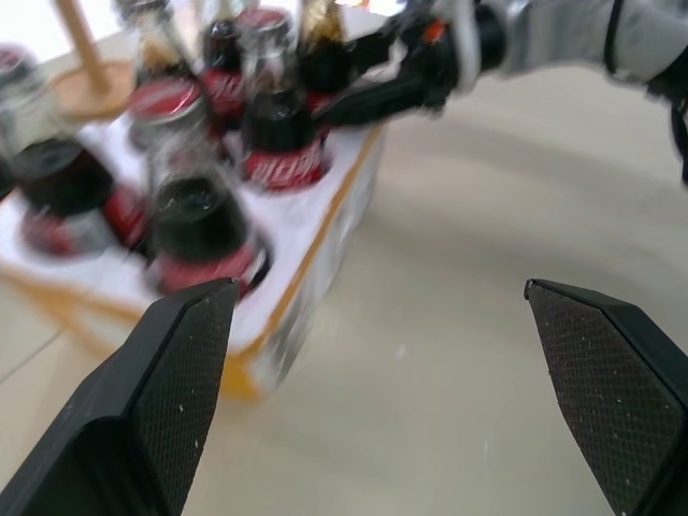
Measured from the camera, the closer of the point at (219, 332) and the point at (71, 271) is the point at (219, 332).
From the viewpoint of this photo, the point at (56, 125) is 20 centimeters away.
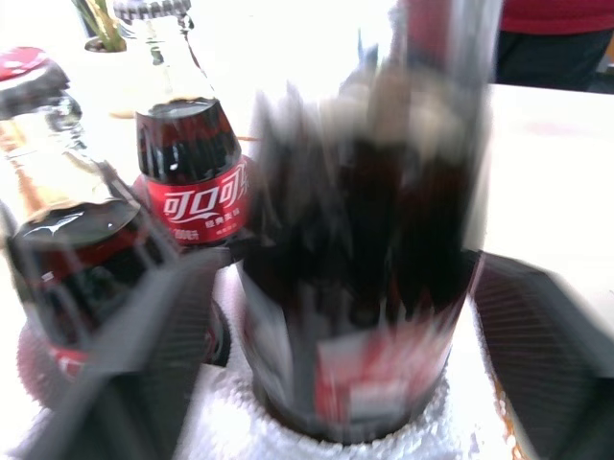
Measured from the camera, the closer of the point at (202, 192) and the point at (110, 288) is the point at (110, 288).
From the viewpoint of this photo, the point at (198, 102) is 17 centimeters away.
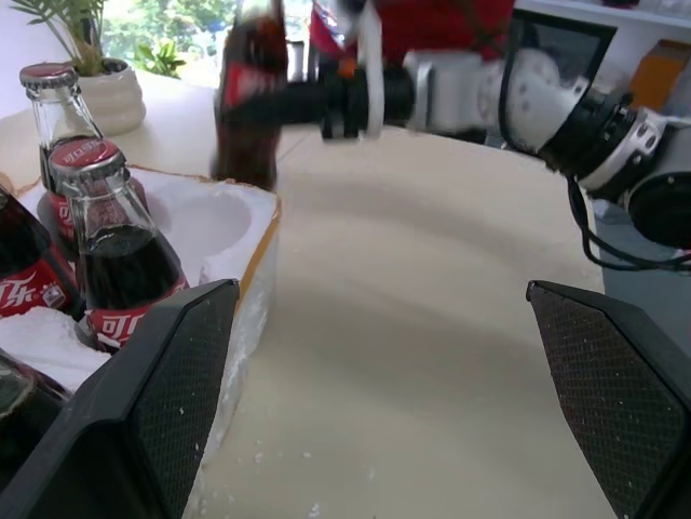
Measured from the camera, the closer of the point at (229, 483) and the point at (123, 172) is the point at (123, 172).
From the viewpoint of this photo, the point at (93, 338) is 22 centimeters away.
